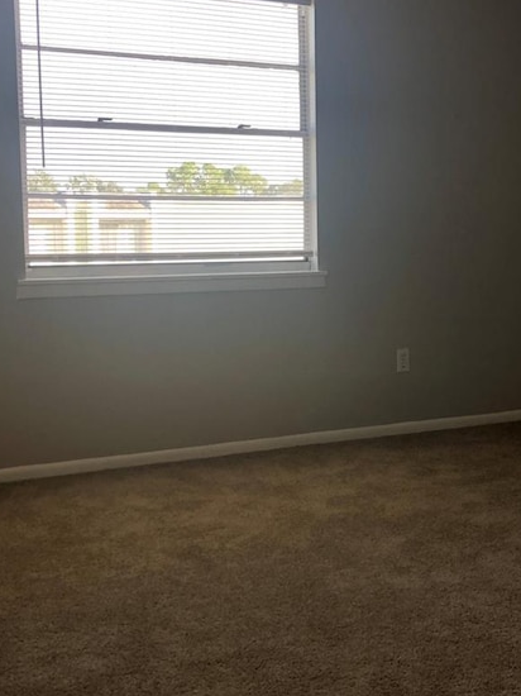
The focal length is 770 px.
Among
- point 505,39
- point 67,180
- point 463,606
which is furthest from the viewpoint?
point 505,39

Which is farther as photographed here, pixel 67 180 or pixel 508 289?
pixel 508 289

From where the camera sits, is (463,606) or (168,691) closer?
(168,691)

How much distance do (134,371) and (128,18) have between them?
1.56 metres

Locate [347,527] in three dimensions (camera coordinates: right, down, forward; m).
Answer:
(0.30, 0.62, 2.73)

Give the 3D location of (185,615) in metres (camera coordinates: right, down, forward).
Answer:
(-0.20, 0.72, 2.14)

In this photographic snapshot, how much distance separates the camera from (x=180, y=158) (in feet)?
11.5

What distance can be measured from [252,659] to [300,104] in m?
2.61

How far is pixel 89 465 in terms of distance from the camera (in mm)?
3454

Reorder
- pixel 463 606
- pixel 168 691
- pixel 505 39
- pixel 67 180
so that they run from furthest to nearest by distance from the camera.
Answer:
pixel 505 39 > pixel 67 180 > pixel 463 606 > pixel 168 691

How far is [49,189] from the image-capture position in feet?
10.9

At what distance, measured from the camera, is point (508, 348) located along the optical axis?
13.7 ft

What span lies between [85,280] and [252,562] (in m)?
1.51

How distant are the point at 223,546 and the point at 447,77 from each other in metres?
2.63

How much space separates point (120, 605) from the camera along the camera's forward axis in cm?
221

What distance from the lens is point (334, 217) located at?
374 cm

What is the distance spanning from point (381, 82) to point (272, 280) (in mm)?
1130

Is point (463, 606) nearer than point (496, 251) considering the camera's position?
Yes

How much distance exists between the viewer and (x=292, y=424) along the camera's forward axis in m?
3.78

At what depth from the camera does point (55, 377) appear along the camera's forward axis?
3382 mm

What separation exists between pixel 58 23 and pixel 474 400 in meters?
2.74

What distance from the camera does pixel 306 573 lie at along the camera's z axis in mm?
2374

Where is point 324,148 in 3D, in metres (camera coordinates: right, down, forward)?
(0.31, -0.96, 3.67)
